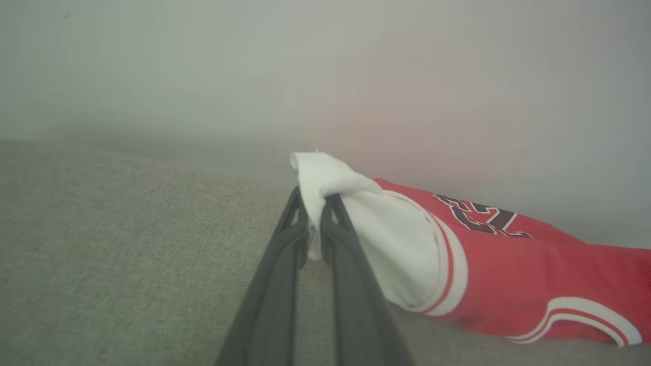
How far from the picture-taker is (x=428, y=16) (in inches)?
9.03

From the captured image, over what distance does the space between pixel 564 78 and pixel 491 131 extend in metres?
0.086

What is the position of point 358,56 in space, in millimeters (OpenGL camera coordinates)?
(37, 126, -263)

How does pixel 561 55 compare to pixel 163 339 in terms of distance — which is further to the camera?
pixel 561 55

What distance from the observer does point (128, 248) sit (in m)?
0.160

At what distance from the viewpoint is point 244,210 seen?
20.7 cm

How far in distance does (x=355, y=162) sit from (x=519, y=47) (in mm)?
223

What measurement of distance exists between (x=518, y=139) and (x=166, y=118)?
0.472 meters

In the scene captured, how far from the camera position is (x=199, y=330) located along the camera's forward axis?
13.8 cm

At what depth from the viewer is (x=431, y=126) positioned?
1.021 ft

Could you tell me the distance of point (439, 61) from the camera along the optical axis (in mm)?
257

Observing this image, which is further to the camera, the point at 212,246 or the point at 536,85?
the point at 536,85

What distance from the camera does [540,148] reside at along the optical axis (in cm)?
31.4

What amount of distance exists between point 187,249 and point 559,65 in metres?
0.380

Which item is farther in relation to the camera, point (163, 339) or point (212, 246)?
point (212, 246)

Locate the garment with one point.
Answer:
[508, 264]

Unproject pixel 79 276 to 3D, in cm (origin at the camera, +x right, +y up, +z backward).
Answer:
(-14.5, -6.0, -14.1)

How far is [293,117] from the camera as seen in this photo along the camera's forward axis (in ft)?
1.062
